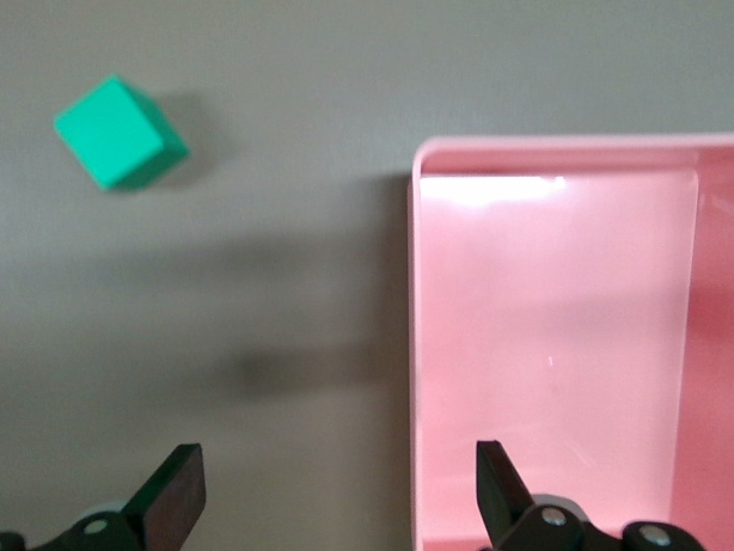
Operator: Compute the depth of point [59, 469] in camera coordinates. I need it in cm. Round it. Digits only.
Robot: 37
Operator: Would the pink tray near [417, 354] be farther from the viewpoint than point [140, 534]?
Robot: yes
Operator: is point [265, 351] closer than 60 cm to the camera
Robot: yes
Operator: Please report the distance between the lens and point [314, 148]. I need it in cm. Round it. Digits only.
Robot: 33
